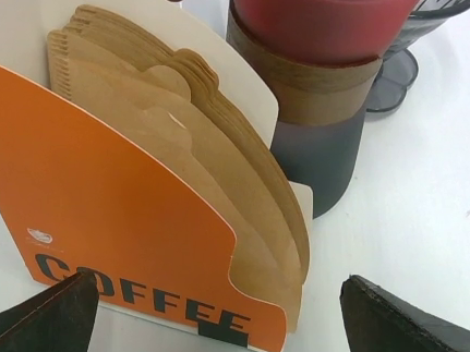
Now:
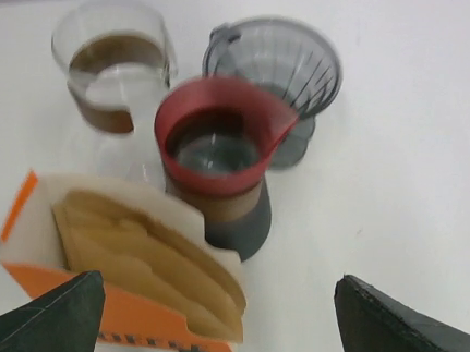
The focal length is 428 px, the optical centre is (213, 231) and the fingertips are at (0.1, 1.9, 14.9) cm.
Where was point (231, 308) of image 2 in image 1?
[296, 262]
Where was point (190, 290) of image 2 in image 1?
[244, 203]
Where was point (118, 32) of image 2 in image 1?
out of view
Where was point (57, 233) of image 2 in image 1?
[45, 65]
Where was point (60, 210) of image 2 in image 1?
[56, 38]
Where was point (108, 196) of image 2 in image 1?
[137, 23]
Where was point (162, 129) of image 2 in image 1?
out of view
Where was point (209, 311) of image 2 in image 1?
[267, 246]
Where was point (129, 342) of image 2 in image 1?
[131, 302]
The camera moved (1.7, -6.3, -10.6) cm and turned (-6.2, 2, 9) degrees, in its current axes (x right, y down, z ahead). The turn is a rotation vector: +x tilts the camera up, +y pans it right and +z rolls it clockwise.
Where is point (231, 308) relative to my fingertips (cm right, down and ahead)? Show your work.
In image 1: (296, 262)
Lens distortion: small
Without the rotation = (296, 262) rotated by (6.2, -2, -9) degrees = (281, 204)
Disparity in y = 204 - 308 = -104 px
Pixels from centre = 204 - 231 = -27 px
Depth = (focal length · move down - pixels from centre · move ahead) / disparity = (428 · (-6.3) - (-27) · (-10.6)) / (-104) = (-2696.4 - 286.2) / (-104) = -2982.6 / (-104) = 28.7 cm
Right of the camera = (x - centre x) · depth / focal length = (231 - 213) · 28.7 / 428 = 1.2 cm
Down from the camera = (y - centre y) · depth / focal length = (308 - 231) · 28.7 / 428 = 5.2 cm
Offset = (right, down, depth) - fingertips = (1.2, 5.2, 28.7) - (0.1, 1.9, 14.9) = (1.1, 3.3, 13.8) cm
Would closing now pinch that exact spot? no
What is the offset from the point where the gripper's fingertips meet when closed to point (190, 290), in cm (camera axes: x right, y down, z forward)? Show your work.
In image 1: (244, 203)
Lens distortion: small
Without the rotation = (244, 203) rotated by (6.2, -2, -9) degrees = (221, 153)
Disparity in y = 153 - 290 = -137 px
Pixels from centre = 153 - 231 = -78 px
Depth = (focal length · move down - pixels from centre · move ahead) / disparity = (428 · (-6.3) - (-78) · (-10.6)) / (-137) = (-2696.4 - 826.8) / (-137) = -3523.2 / (-137) = 25.7 cm
Right of the camera = (x - centre x) · depth / focal length = (190 - 213) · 25.7 / 428 = -1.4 cm
Down from the camera = (y - centre y) · depth / focal length = (290 - 231) · 25.7 / 428 = 3.5 cm
Offset = (right, down, depth) - fingertips = (-1.4, 3.5, 25.7) - (0.1, 1.9, 14.9) = (-1.5, 1.6, 10.8) cm
Would closing now pinch that exact spot? no
